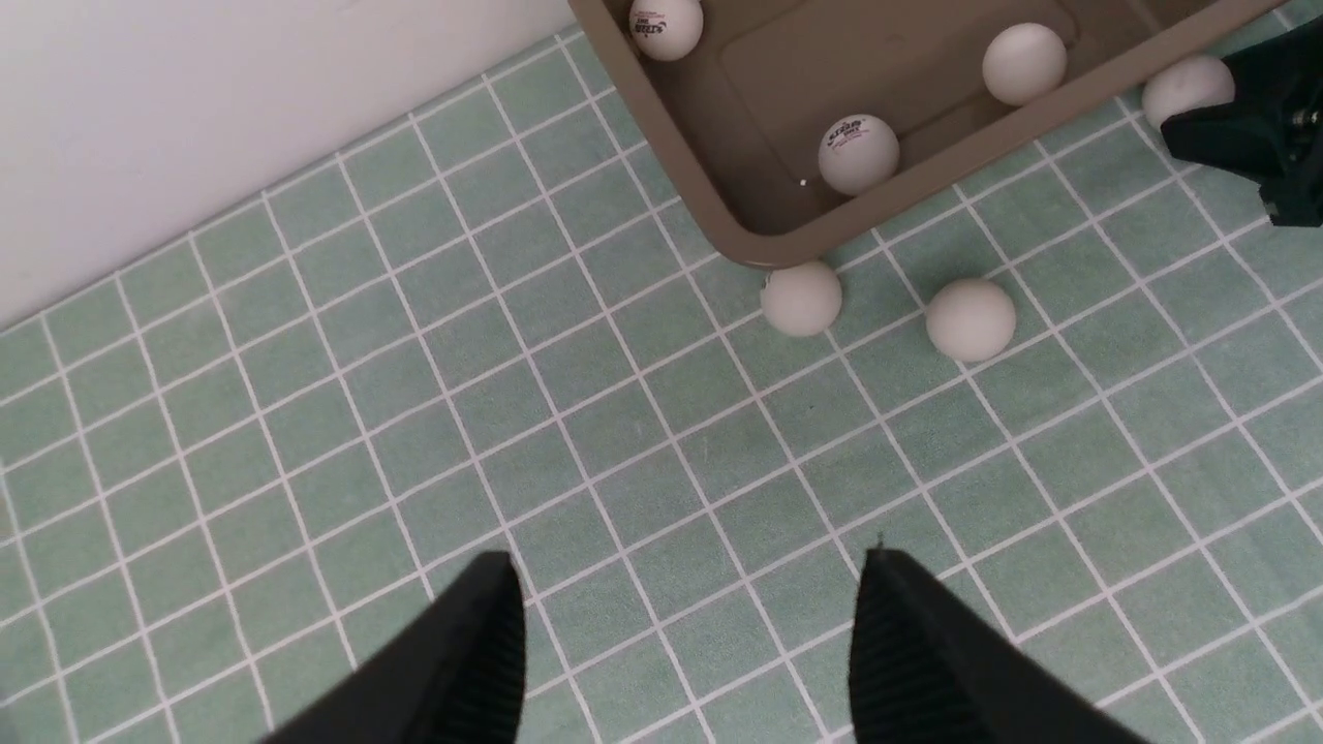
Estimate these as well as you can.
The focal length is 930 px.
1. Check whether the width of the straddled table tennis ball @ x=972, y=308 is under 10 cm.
yep
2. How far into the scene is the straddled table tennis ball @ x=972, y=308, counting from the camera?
433 mm
